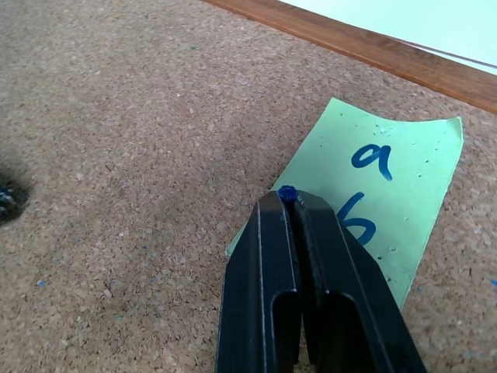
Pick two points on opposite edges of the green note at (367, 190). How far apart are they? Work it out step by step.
Actual span ≈ 5.1 cm
Opposite edges: (290, 161), (436, 216)
Span in pixels = √((436 - 290)² + (216 - 161)²) = 156 px
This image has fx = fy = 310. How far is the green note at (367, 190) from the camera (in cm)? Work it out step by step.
Depth = focal length × actual span / span in pixels = 310 × 5.1 / 156 = 10.1 cm
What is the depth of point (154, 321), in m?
0.091
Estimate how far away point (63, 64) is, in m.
0.157
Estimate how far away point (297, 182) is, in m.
0.108
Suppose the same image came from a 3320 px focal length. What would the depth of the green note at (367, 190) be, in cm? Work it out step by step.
Depth = focal length × actual span / span in pixels = 3320 × 5.1 / 156 = 108.5 cm
